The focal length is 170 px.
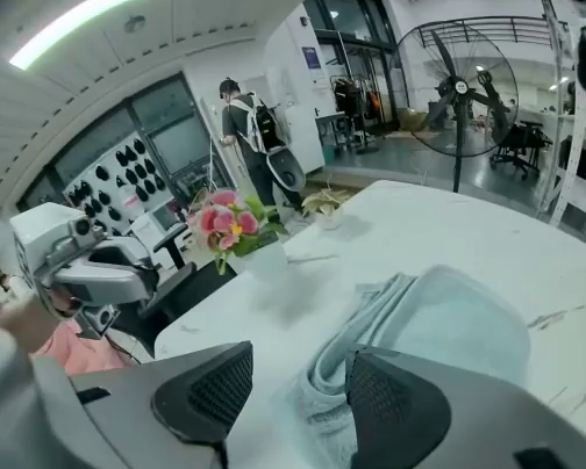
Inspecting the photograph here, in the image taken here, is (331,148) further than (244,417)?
Yes

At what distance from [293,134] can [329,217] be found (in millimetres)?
2581

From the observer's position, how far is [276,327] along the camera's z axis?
0.210 meters

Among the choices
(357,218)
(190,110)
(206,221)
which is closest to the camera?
(206,221)

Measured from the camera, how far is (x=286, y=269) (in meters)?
0.300

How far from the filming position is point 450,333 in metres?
0.129

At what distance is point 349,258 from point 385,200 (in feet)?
0.717

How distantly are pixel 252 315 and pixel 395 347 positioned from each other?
7.65 inches

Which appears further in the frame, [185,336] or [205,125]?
[205,125]

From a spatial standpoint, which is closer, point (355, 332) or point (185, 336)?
point (355, 332)

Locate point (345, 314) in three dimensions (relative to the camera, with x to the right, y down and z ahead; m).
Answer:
(0.066, 0.098, 0.197)

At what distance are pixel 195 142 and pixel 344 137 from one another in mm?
2698

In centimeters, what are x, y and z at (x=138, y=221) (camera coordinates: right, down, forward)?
(-202.1, -23.9, 192.1)

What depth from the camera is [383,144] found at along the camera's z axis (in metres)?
3.241

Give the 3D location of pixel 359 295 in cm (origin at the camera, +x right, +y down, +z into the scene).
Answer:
(8.9, 7.9, 21.3)

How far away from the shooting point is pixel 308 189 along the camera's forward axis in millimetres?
2613

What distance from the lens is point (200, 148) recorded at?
255.2 cm

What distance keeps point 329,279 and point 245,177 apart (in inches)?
96.67

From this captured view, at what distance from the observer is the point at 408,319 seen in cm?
16.2

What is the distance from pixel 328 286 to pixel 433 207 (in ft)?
0.974

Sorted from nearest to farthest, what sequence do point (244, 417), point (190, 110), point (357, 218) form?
1. point (244, 417)
2. point (357, 218)
3. point (190, 110)

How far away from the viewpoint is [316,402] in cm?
12.2

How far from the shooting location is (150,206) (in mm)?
2406
